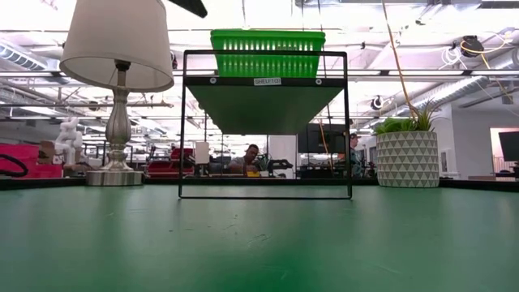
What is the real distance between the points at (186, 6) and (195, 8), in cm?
1.2
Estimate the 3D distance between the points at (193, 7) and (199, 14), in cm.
1.1
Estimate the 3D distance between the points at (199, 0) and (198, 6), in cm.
0.8
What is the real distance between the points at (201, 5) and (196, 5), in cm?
0.7
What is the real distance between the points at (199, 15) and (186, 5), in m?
0.020
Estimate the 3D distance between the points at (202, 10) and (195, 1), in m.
0.015
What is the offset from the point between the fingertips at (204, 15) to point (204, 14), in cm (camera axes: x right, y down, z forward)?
0.1, 0.2, -0.7
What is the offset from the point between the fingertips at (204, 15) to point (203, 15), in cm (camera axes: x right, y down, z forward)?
0.0, 0.4, -0.6
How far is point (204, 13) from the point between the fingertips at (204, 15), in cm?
0.8
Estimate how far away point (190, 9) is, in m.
0.365
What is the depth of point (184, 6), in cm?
37.8
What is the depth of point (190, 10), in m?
0.370
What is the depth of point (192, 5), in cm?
36.3
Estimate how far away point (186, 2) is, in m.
0.359
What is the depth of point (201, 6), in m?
0.368
